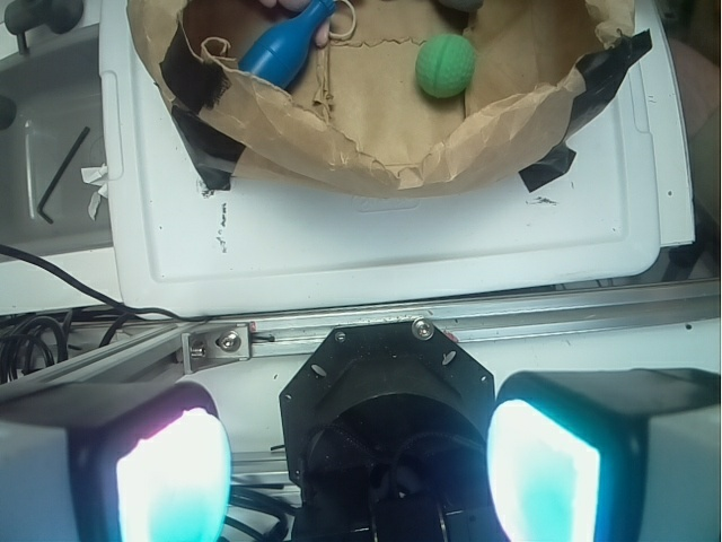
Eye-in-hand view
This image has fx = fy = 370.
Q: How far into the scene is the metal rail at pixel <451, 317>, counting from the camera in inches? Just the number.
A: 12.1
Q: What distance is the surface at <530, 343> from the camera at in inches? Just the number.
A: 12.0
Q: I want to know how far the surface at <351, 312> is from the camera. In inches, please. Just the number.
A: 12.0
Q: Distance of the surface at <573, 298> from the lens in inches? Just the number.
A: 11.7
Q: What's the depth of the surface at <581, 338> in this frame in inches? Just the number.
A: 11.8
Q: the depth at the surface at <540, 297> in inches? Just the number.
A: 11.8
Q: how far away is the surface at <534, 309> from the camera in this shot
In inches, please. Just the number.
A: 11.9
